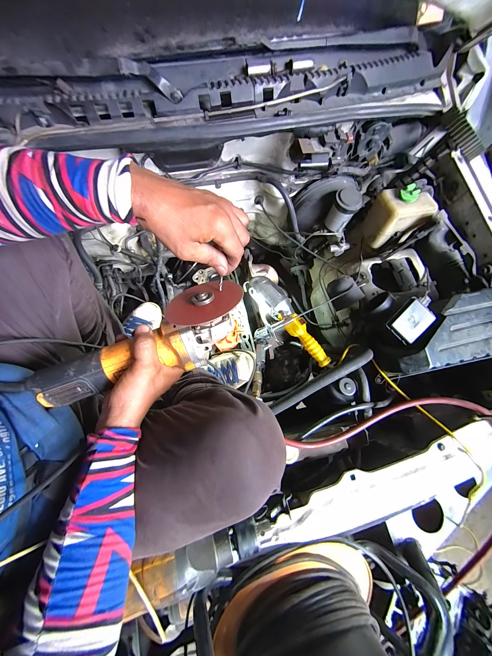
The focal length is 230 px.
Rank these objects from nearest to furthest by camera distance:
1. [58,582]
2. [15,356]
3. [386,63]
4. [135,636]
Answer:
[58,582] < [15,356] < [386,63] < [135,636]

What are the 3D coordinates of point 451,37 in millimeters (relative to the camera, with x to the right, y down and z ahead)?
(460, -649, 505)

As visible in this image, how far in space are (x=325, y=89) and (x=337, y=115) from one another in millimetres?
50

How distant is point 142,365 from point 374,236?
0.636 metres

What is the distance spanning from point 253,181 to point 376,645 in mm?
958

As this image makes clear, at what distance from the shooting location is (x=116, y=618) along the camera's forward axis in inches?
7.84

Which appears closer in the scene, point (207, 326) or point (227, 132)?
point (207, 326)

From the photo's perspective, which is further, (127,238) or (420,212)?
(127,238)

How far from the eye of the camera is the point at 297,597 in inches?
13.16

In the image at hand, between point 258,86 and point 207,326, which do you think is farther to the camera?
point 258,86

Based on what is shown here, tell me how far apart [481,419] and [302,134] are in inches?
27.33

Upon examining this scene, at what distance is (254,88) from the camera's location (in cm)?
42.2

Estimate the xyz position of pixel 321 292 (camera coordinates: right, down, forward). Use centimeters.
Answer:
(27.4, -12.8, 81.6)

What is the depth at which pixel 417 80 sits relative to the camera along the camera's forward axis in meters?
0.506

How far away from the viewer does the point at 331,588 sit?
1.157ft

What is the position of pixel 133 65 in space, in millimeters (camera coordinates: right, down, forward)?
(-195, -458, 393)

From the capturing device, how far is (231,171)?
615 millimetres

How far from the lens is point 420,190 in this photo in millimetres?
523

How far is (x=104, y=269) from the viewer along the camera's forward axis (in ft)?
2.480

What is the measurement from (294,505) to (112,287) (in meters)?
0.798

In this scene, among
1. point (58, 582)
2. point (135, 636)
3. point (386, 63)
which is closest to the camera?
point (58, 582)

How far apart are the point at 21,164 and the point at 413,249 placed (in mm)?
792

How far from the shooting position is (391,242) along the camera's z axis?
59.9cm
